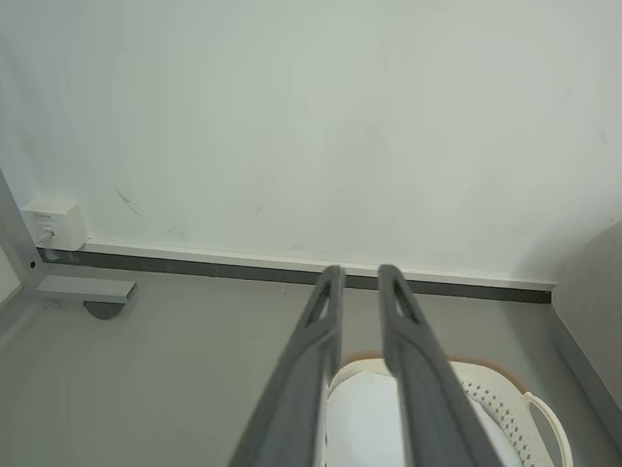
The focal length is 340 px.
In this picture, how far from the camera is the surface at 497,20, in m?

0.504 m

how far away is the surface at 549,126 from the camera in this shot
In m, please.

0.577 m

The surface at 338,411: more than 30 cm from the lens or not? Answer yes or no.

yes

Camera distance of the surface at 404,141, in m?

0.620 m

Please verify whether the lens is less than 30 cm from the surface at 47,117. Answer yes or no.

no

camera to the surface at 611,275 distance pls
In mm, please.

506 mm

